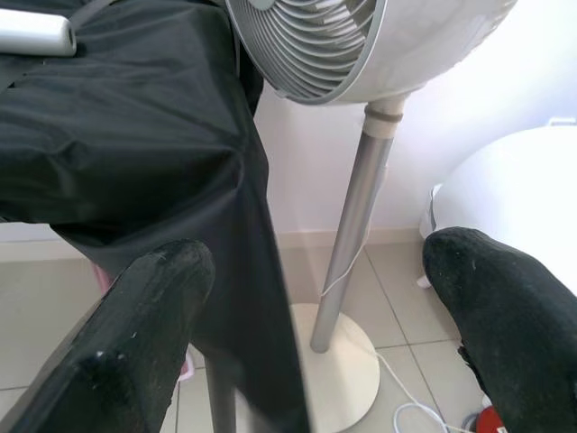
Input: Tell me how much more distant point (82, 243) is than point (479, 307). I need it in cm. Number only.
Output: 13.3
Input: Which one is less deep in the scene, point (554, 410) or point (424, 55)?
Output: point (554, 410)
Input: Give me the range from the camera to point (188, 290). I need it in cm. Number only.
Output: 8.4
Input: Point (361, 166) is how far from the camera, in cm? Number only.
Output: 51.8
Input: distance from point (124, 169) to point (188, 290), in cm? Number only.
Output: 13.2
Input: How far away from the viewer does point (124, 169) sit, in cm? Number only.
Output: 19.2
